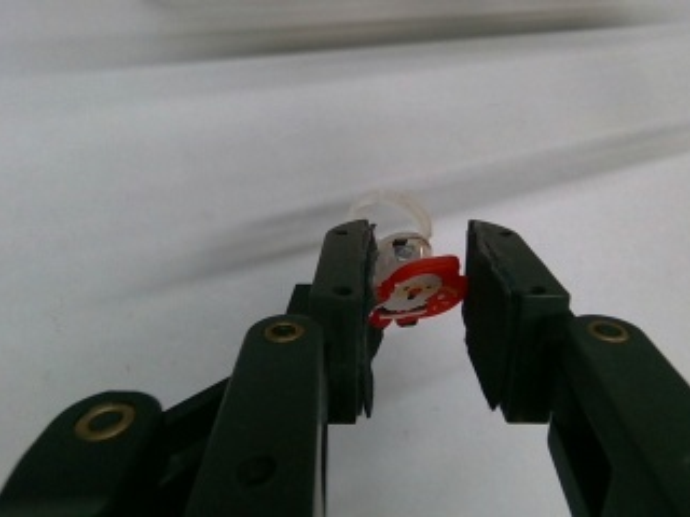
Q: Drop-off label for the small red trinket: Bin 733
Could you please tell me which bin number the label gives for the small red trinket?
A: Bin 733
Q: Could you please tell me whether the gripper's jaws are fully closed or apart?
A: The gripper's jaws are apart, with a gap between them.
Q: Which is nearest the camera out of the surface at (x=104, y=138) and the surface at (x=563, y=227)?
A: The surface at (x=104, y=138) sits closer.
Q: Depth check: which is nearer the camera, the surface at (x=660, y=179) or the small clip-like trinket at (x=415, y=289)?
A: It looks like the small clip-like trinket at (x=415, y=289) is nearer.
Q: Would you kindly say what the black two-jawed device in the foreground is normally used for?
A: It is a gripper, normally used for grasping and holding objects.
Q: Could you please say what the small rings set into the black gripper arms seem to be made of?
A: Brass-coloured metal
